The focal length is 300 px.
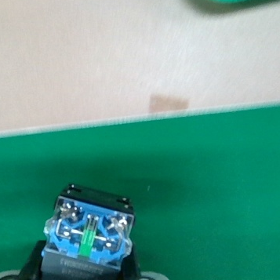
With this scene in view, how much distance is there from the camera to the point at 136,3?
0.764 ft

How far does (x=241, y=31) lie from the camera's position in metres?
0.234

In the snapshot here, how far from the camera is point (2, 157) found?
0.170 metres

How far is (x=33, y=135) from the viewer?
170 mm

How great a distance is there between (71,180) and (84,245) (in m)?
0.050

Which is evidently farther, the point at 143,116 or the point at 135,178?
the point at 143,116

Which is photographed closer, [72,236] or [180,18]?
[72,236]

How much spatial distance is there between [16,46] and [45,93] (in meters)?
0.044

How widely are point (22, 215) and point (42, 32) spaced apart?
0.473 feet

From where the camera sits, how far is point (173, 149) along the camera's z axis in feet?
0.562

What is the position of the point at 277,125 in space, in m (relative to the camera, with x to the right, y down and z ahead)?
(0.073, -0.008, 0.170)

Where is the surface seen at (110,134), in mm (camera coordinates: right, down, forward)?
(-17, -3, 170)

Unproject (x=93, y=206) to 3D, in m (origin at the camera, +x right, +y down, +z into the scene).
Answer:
(-0.021, 0.030, 0.135)

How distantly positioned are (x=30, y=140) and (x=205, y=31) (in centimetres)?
15.2

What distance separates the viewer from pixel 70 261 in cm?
12.8

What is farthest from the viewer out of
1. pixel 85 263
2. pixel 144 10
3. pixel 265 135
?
pixel 144 10

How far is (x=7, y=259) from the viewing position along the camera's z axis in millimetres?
175

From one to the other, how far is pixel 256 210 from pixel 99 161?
92 millimetres

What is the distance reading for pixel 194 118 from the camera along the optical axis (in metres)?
0.170

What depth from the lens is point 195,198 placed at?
0.174 m

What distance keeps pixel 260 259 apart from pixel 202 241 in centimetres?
3.4

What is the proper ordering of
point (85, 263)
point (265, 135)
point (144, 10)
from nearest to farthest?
point (85, 263), point (265, 135), point (144, 10)
